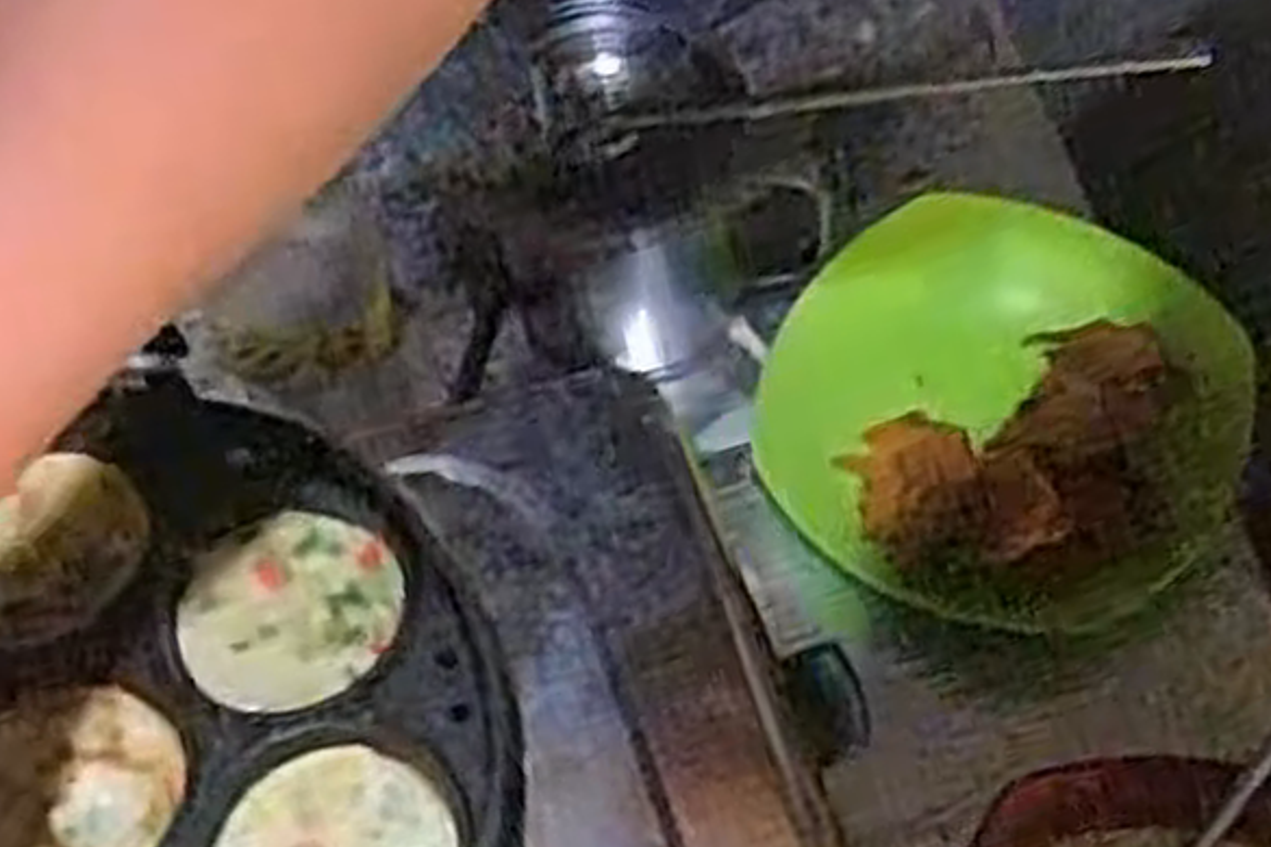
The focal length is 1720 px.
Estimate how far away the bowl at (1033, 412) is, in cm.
81.9
